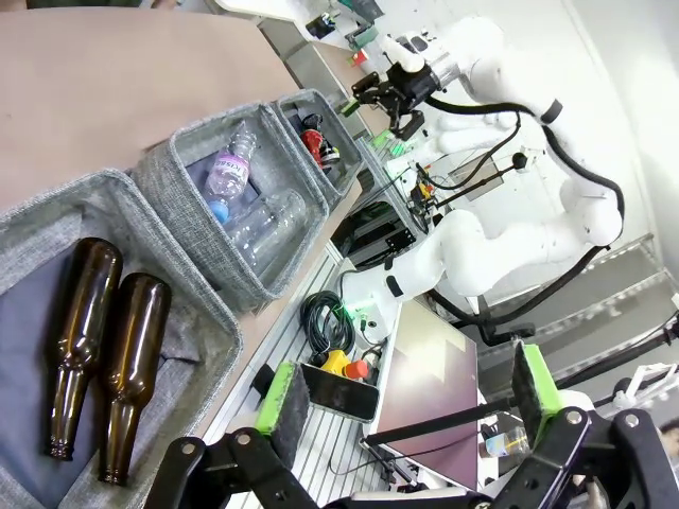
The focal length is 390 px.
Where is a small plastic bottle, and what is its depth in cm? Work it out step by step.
Location: (227, 177)
Edge pixels: (214, 163), (247, 179)
Apparent size = sqrt((247 - 214)^2 + (179 - 163)^2) = 37 px
Physical size ≈ 5.3 cm
Depth = focal length * physical size / apparent size = 390 * 5.3 / 37 = 55.9 cm
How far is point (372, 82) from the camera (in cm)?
65.6
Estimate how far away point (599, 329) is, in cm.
251.6
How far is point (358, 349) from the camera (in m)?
0.952
